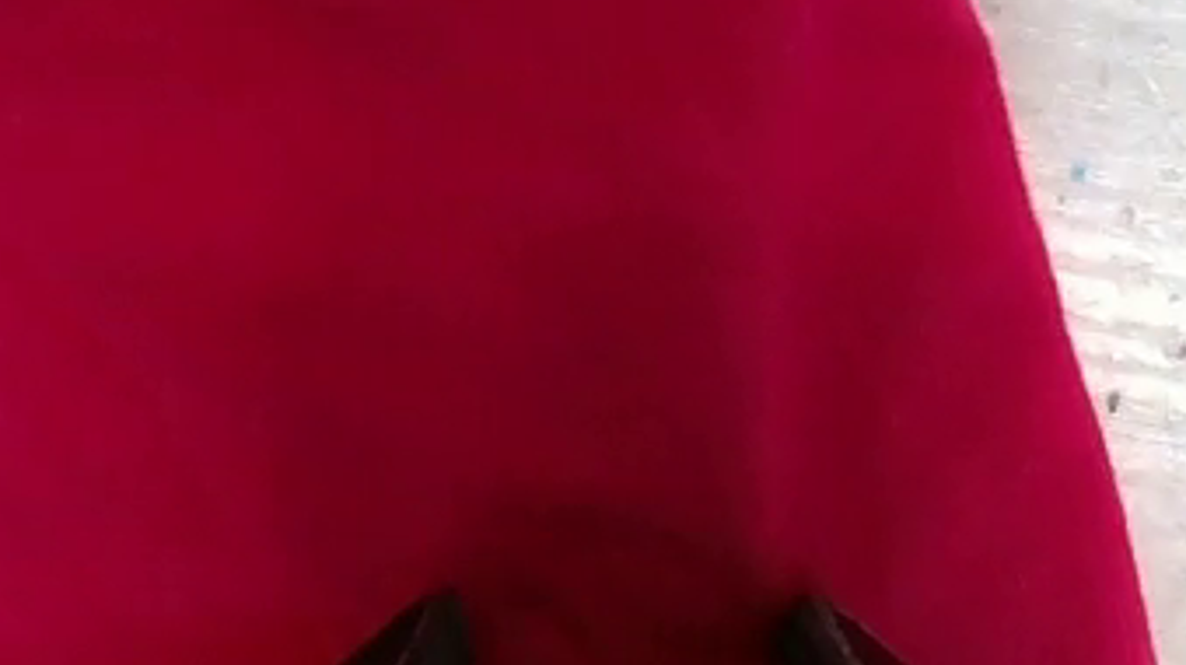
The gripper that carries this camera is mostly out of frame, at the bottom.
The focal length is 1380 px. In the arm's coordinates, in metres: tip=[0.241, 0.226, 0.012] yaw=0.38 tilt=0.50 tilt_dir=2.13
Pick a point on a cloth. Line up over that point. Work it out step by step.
Cloth: at (194, 134)
Spot straight below the gripper: (624, 635)
Gap right in the picture ≈ -0.041 m
Gap up in the picture ≈ 0.053 m
Picture right, in the arm's axes = (cos(yaw), sin(yaw)) = (cos(0.38), sin(0.38)) = (0.929, 0.371)
Picture up, in the arm's axes = (-sin(yaw), cos(yaw)) = (-0.371, 0.929)
Move = gap right × picture right + gap up × picture up = -0.041 × (0.929, 0.371) + 0.053 × (-0.371, 0.929) = (-0.058, 0.034) m
New position = tip + move = (0.241, 0.226) + (-0.058, 0.034) = (0.183, 0.260) m
Length of the move = √((-0.058)² + 0.034²) = 0.067 m
Lined up before moving (within 0.02 m)? 0.067 ≥ 0.02, so no
